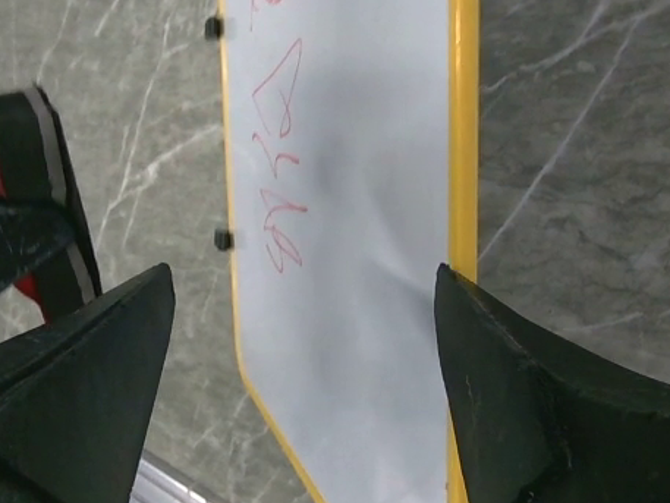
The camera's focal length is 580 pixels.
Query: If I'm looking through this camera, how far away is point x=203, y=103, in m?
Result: The camera is 0.432 m from point x=203, y=103.
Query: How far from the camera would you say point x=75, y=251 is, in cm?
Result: It's about 17.4 cm away.
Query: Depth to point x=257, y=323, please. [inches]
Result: About 14.1 in.
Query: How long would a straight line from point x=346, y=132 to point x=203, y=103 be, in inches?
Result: 10.3 in
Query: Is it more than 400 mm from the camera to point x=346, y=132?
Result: no
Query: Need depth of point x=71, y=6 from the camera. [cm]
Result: The depth is 48.6 cm.
